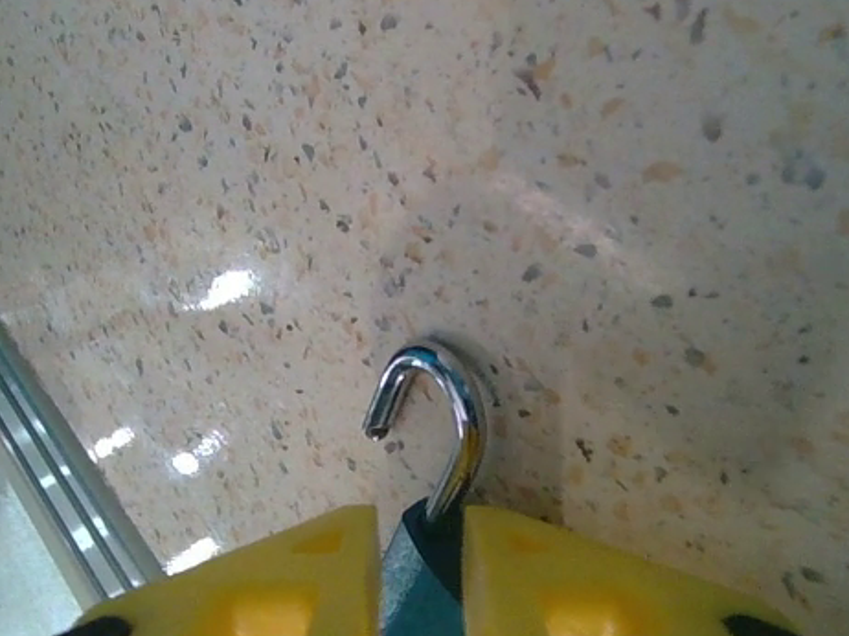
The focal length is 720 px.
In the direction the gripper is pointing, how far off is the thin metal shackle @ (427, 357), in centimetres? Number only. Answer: 1.6
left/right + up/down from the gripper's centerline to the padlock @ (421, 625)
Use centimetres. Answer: right: 0.0, down: 1.6
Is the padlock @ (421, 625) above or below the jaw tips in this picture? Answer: below
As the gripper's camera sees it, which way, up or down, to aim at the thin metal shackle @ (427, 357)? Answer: up
